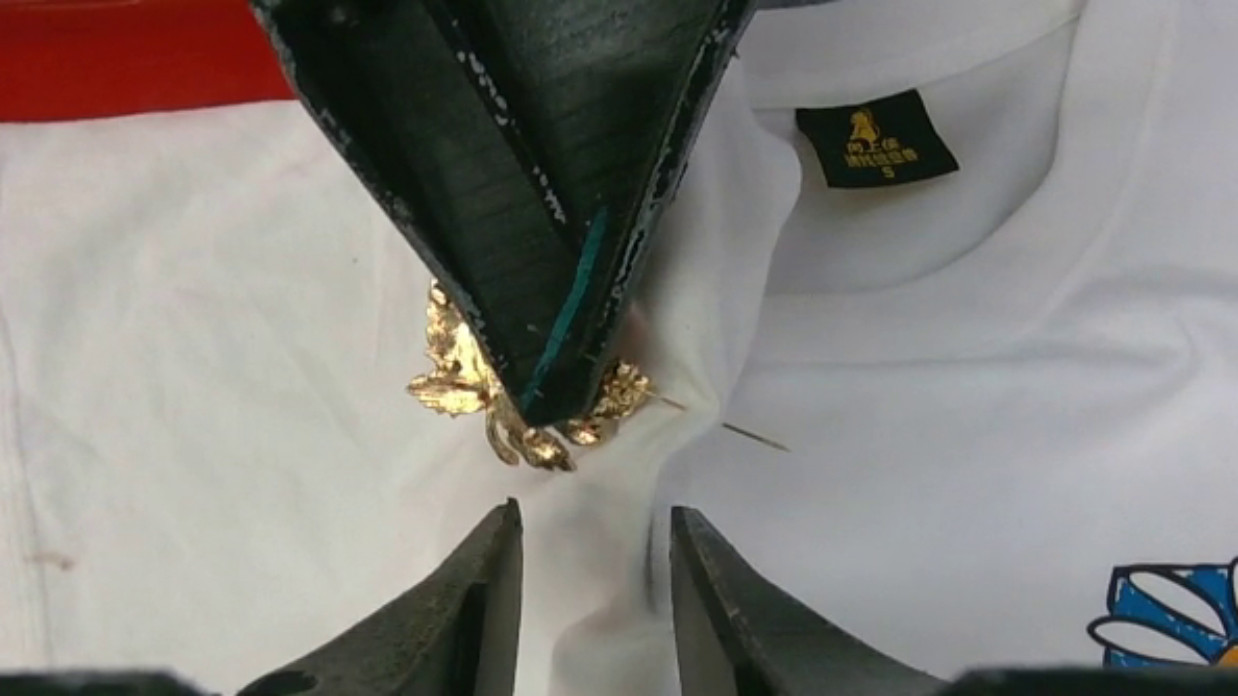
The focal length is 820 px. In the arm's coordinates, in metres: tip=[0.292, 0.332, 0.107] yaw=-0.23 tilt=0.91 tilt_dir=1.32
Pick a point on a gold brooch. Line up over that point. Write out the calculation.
Gold brooch: at (488, 388)
Where the gripper would land: (594, 520)
Gap right in the image ≈ -0.021 m
Gap up in the image ≈ 0.027 m
Image right, in the arm's axes = (cos(yaw), sin(yaw)) = (cos(-0.23), sin(-0.23)) = (0.974, -0.228)
Image up, in the arm's axes = (-sin(yaw), cos(yaw)) = (0.228, 0.974)
Move = gap right × image right + gap up × image up = -0.021 × (0.974, -0.228) + 0.027 × (0.228, 0.974) = (-0.014, 0.031) m
Target = tip + move = (0.292, 0.332) + (-0.014, 0.031) = (0.278, 0.363) m
Distance to move = √((-0.014)² + 0.031²) = 0.034 m
Already lined up (within 0.02 m)? 0.034 ≥ 0.02, so no
